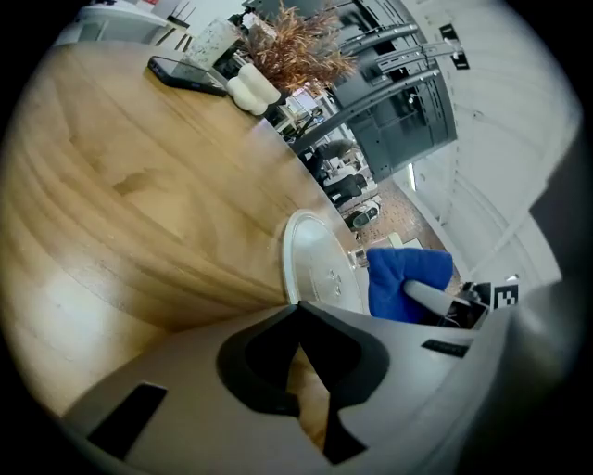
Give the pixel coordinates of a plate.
<309, 263>
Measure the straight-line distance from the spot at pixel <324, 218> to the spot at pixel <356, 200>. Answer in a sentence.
The direct distance between the spot at pixel <324, 218> and the spot at pixel <356, 200> works out to 401.7 cm.
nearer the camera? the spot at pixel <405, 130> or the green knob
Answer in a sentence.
This image doesn't seem to have a green knob in it.
